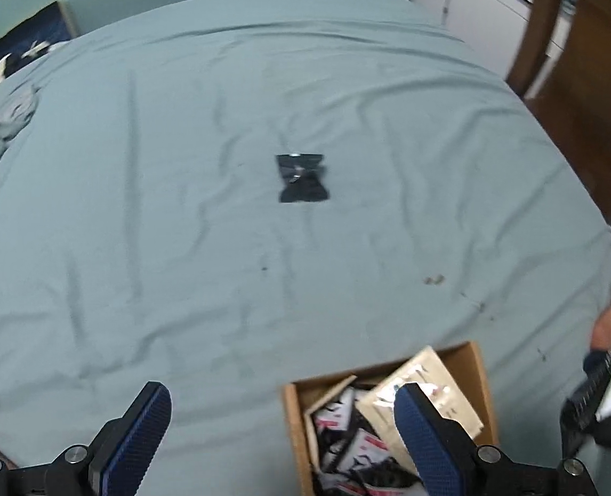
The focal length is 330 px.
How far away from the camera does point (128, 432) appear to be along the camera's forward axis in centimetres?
7.2

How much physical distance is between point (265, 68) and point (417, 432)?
564mm

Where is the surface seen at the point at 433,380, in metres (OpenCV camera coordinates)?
(0.103, 0.101, 0.230)

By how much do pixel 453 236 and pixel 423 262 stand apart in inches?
2.47

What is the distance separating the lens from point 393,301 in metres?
0.336

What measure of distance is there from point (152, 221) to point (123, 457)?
330 mm

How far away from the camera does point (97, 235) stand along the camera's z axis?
1.118ft

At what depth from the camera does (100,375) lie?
270 mm

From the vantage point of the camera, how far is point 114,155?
0.399m

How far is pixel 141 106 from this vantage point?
0.450 metres

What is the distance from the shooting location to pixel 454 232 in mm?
384

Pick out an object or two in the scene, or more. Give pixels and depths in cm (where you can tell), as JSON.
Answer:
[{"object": "wooden chair", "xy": [608, 66]}, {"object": "open cardboard box", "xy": [469, 359], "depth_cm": 25.3}, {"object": "blue-green sheet", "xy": [181, 200], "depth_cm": 37.0}]

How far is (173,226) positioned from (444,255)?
317 millimetres

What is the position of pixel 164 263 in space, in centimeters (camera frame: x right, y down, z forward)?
(-15.2, 1.4, 33.2)

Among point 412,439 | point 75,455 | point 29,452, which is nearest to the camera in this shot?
point 75,455

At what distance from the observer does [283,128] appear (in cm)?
43.5

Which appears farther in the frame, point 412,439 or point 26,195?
point 26,195
